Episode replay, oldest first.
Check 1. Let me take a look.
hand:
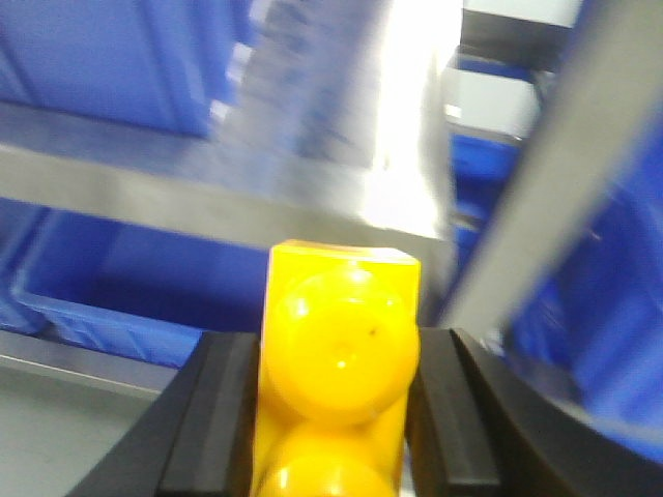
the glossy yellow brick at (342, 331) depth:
91 millimetres
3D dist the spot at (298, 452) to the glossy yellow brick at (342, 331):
24 millimetres
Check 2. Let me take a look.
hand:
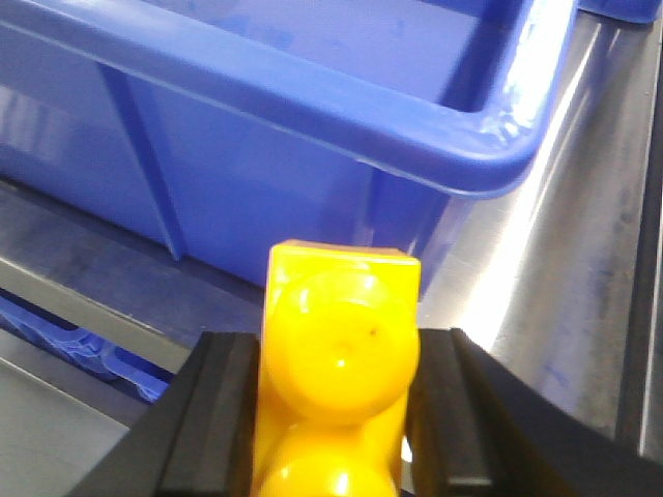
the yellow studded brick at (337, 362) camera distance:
89 millimetres
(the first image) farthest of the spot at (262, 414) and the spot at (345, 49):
the spot at (345, 49)
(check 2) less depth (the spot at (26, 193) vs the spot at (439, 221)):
the spot at (439, 221)
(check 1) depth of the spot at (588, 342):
452 millimetres
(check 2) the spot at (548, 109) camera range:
166 millimetres
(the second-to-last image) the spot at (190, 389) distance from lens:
92 millimetres
